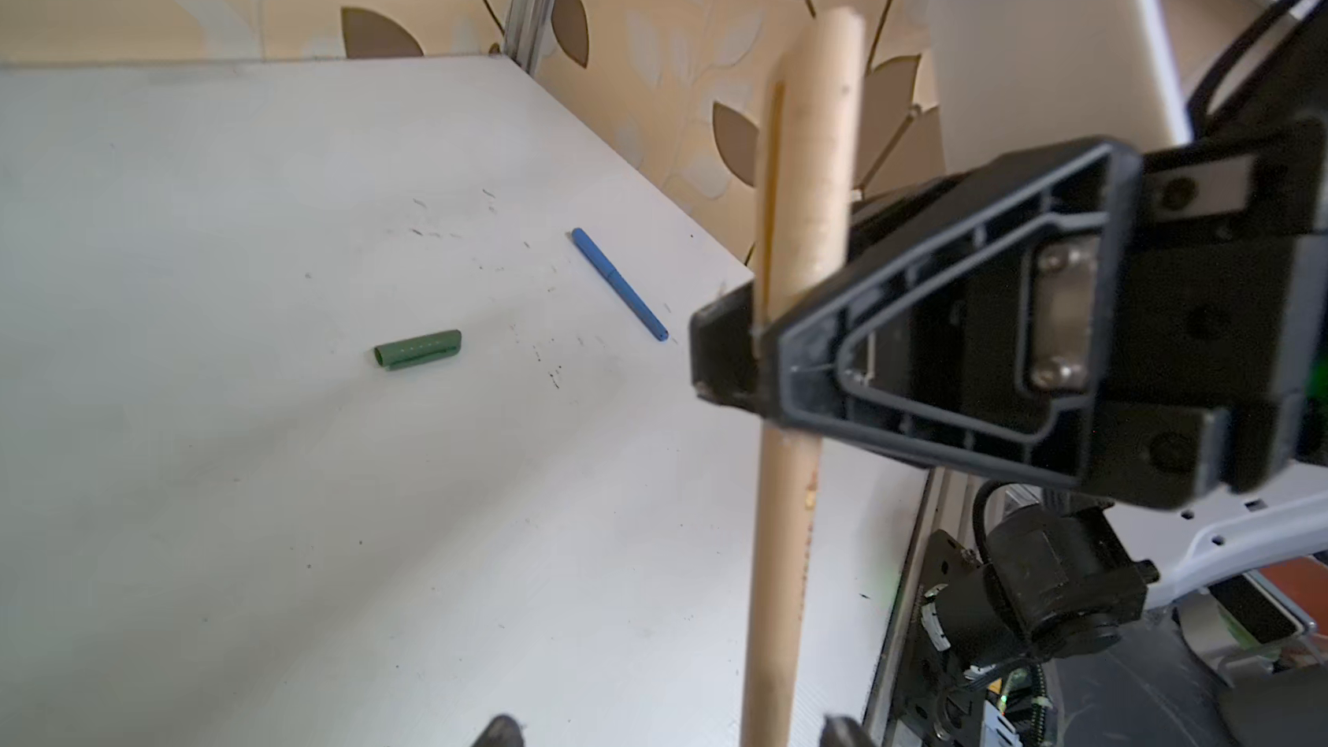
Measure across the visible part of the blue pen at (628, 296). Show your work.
Actual span ≈ 13.9 cm
Edge pixels: (573, 230), (665, 339)
Span in pixels = √((665 − 573)² + (339 − 230)²) = 143 px
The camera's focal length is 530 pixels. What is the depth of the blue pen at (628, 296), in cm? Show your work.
Depth = focal length × actual span ÷ span in pixels = 530 × 13.9 ÷ 143 = 51.5 cm
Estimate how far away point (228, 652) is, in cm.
23.6
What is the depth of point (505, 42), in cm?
69.3
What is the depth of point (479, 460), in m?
0.343
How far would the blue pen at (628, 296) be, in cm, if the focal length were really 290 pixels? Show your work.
Depth = focal length × actual span ÷ span in pixels = 290 × 13.9 ÷ 143 = 28.2 cm
